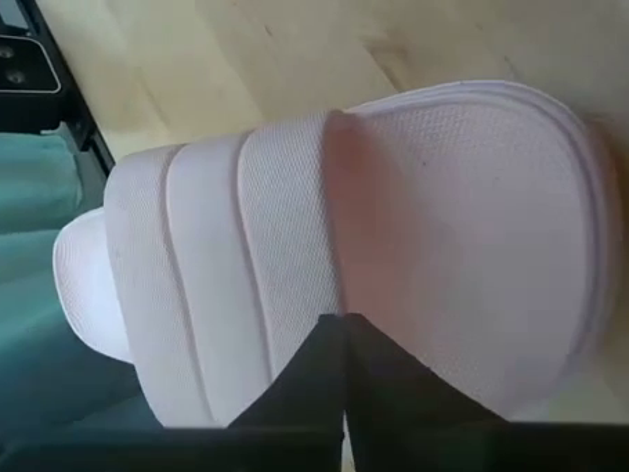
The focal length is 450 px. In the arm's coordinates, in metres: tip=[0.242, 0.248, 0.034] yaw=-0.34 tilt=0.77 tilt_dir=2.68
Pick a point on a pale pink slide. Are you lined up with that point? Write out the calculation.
Pale pink slide: at (414, 209)
Spot straight below the gripper: (388, 306)
Offset right in the picture ≈ 0.003 m
Offset up in the picture ≈ 0.027 m
Picture right, in the arm's axes = (cos(yaw), sin(yaw)) = (cos(-0.34), sin(-0.34)) = (0.943, -0.333)
Picture up, in the arm's axes = (-sin(yaw), cos(yaw)) = (0.333, 0.943)
Move = offset right · picture right + offset up · picture up = 0.003 · (0.943, -0.333) + 0.027 · (0.333, 0.943) = (0.012, 0.024) m
Goal = tip + move = (0.242, 0.248) + (0.012, 0.024) = (0.254, 0.272) m
Distance to move = √(0.012² + 0.024²) = 0.027 m
Lined up (within 0.02 m)? 0.027 ≥ 0.02, so no
